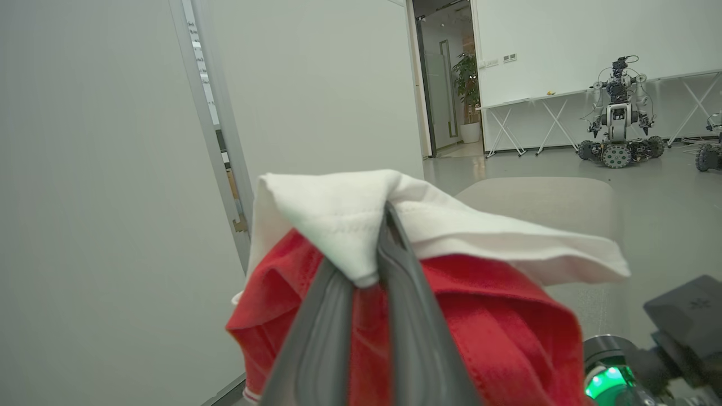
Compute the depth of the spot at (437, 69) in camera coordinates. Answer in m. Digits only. 4.50
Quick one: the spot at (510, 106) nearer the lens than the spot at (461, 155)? yes
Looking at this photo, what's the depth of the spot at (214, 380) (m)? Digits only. 0.70
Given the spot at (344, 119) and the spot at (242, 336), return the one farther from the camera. spot at (344, 119)
